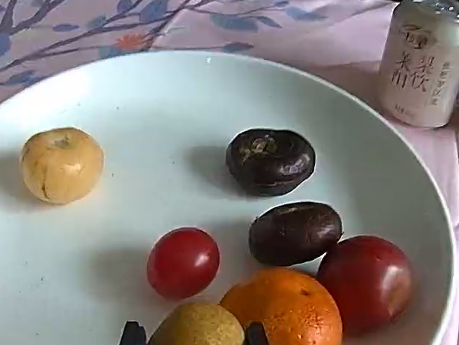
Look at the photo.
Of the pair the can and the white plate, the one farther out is the can.
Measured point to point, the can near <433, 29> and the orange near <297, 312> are 222 mm apart.
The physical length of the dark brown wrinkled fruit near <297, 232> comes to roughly 42 mm.
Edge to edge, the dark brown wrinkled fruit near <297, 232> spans 27 mm.
